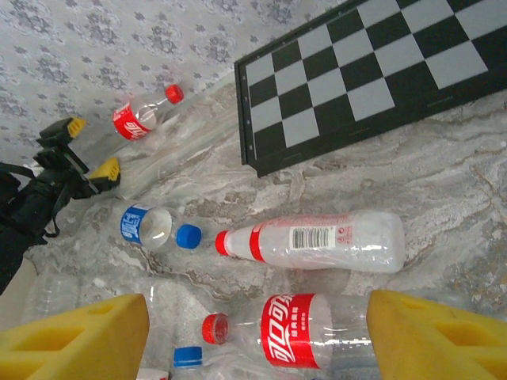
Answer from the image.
If a person looks straight into the lens, is the red cap seen at (215, 324) on their right side relative to the plastic bottle seen at (360, 241)?
yes
Once the picture is rotated 180 degrees, which would have the larger top-origin y pixel value, the plastic bottle seen at (360, 241) or the red cap seen at (215, 324)?
the plastic bottle
In image coordinates where x increases rightward, what sign, positive or negative, does the horizontal displacement from the plastic bottle seen at (360, 241) to the red cap seen at (215, 324) have?
negative
To remove the part of the checkerboard seen at (374, 66) from the shot by discarding one half, left or right, which half goes?
right
